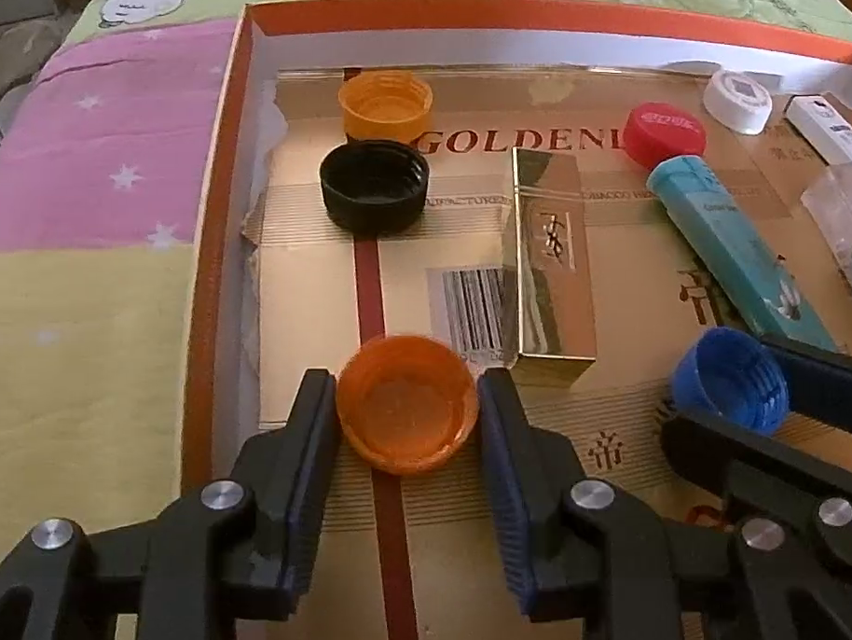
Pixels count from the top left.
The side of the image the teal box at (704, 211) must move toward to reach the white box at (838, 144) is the right.
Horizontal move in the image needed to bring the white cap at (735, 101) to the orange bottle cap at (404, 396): left.
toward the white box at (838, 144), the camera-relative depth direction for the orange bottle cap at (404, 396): farther
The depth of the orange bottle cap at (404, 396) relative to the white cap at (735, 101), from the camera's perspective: closer.
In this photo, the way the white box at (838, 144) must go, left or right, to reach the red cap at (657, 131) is left.
